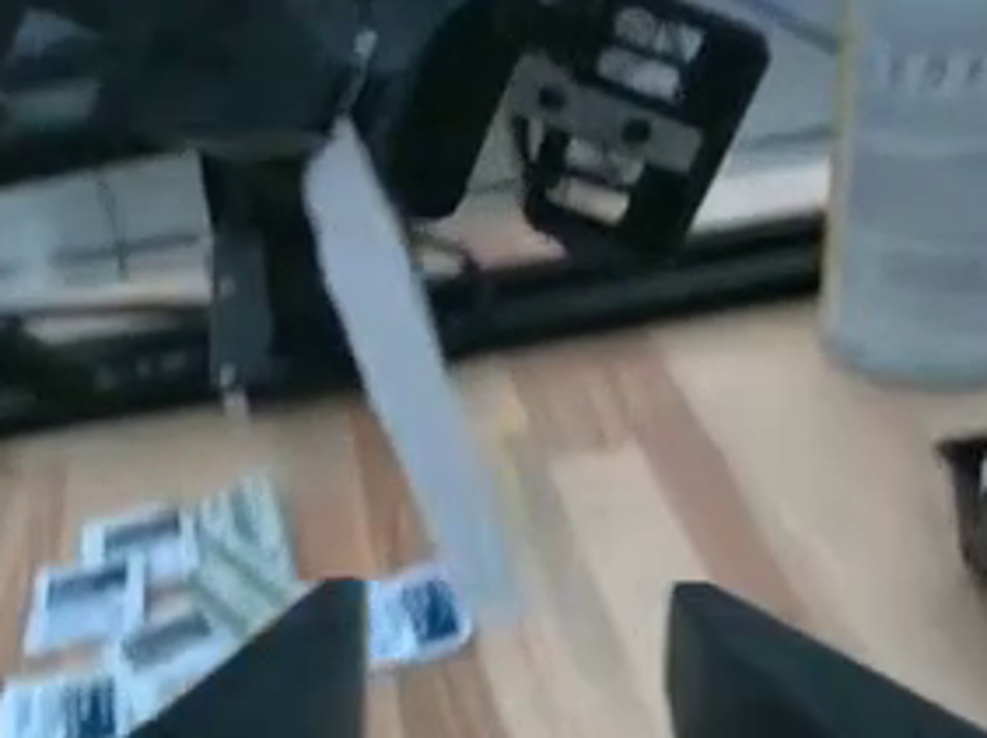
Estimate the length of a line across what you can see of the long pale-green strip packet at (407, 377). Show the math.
True size: about 1.4 cm
Edges: (364, 393), (443, 364)
Apparent size = sqrt((443 - 364)^2 + (393 - 364)^2) = 84 px
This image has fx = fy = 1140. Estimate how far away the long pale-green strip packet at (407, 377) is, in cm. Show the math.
Distance from the camera = focal length * true size / apparent size = 1140 * 1.4 / 84 = 19.0 cm
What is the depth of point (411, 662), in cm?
44.1
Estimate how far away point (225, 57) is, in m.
0.201
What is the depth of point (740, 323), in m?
0.625
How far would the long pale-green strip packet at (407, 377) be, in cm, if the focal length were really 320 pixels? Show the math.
Distance from the camera = focal length * true size / apparent size = 320 * 1.4 / 84 = 5.3 cm
